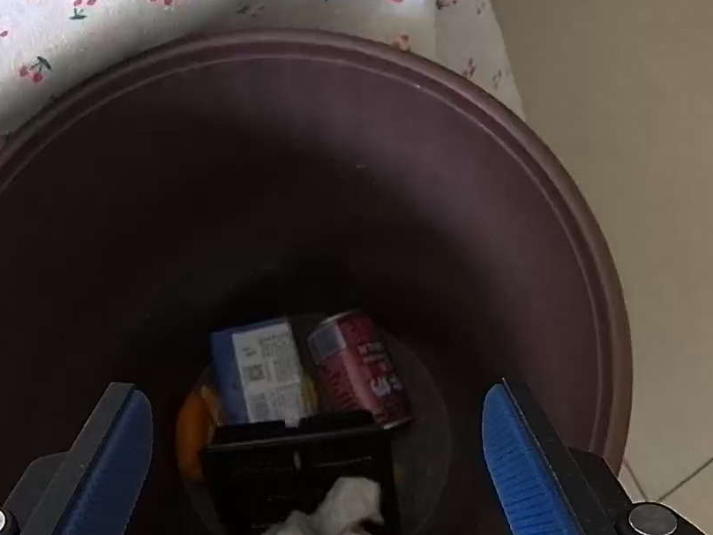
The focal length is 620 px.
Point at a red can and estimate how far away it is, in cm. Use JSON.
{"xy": [361, 371], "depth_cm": 37.9}
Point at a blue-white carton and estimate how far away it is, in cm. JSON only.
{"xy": [263, 371], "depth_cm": 38.2}
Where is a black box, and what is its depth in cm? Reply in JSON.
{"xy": [294, 457], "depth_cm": 32.9}
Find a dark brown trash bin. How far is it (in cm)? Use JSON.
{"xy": [585, 256], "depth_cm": 20.3}
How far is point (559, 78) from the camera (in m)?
0.472
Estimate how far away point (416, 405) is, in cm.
38.6
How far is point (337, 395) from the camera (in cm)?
38.0
